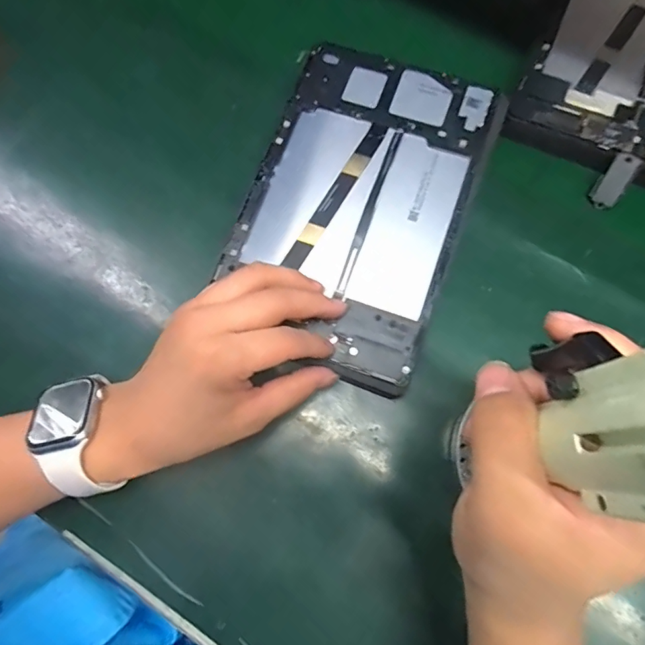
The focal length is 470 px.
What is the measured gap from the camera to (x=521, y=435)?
160mm

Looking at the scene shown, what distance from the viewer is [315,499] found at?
12.43 inches

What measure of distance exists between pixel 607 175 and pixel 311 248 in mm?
231

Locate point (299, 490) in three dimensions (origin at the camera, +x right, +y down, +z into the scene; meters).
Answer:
(-0.016, 0.114, 0.318)

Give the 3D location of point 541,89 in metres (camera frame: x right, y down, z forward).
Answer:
(0.170, -0.181, 0.366)

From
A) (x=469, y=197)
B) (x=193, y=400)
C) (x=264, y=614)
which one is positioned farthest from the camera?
(x=469, y=197)

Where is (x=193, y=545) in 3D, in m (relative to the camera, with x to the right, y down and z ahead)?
(-0.086, 0.150, 0.315)

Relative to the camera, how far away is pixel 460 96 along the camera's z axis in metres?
0.36

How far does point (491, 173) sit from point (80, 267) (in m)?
0.34

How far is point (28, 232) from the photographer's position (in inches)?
14.61

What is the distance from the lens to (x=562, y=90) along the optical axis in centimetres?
36.4

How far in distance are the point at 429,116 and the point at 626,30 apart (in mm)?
178

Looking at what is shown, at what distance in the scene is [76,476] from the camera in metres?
0.27

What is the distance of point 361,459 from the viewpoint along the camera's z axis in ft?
1.05

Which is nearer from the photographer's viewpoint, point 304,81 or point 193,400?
point 193,400

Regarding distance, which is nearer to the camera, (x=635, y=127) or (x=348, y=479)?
(x=348, y=479)

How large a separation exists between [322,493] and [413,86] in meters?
0.31

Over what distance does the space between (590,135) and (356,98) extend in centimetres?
17.8

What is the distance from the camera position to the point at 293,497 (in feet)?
1.04

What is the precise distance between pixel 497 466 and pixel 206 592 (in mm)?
236

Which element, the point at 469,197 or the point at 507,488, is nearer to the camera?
the point at 507,488

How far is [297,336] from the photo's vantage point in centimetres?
28.3

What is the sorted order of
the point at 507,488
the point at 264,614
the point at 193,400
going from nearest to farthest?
the point at 507,488, the point at 193,400, the point at 264,614
